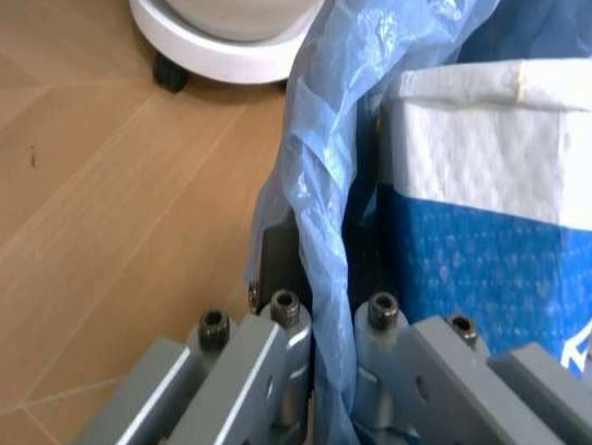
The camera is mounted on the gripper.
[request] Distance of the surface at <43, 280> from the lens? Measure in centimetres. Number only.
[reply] 46.2
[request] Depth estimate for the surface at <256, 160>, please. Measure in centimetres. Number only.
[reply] 61.5
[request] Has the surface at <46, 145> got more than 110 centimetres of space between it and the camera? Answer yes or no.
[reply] No
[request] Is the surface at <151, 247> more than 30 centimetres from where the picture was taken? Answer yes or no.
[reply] Yes
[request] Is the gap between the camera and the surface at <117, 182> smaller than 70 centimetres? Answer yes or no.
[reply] Yes
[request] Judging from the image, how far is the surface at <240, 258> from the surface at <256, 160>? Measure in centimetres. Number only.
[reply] 14.8
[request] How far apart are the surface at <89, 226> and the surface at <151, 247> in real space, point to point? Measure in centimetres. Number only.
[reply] 9.4
